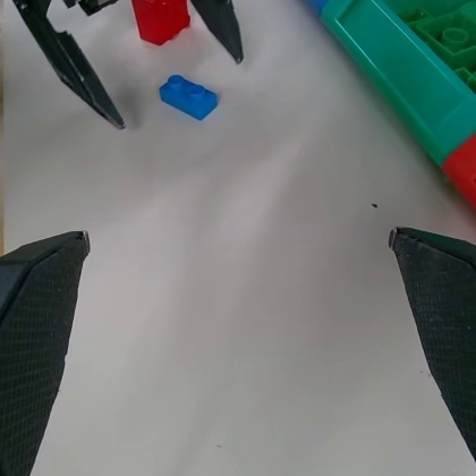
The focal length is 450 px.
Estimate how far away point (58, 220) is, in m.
0.224
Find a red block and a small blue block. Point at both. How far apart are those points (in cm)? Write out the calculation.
Red block: at (160, 1), depth ≈ 27.6 cm
Small blue block: at (183, 94), depth ≈ 25.8 cm
Gap in the image plane ≈ 6.5 cm
Depth gap = 27.6 − 25.8 = 1.8 cm
Straight-line distance = √(gap in the image plane² + depth gap²) = √(6.5² + 1.8²) = 6.7 cm
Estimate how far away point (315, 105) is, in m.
0.264
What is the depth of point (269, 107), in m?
0.265
